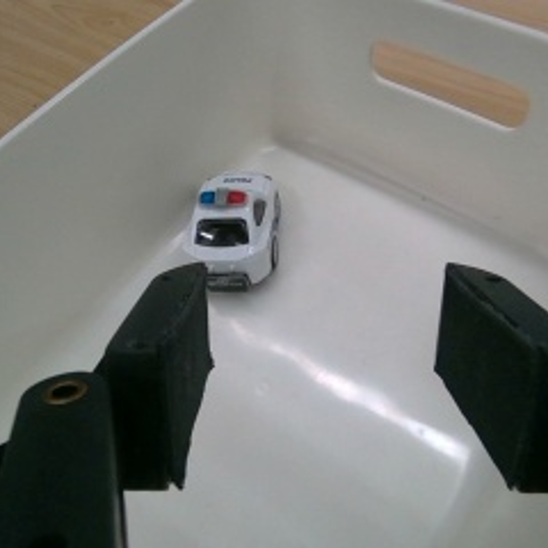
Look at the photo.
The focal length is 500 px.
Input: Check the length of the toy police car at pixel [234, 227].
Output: Around 5.6 centimetres long.
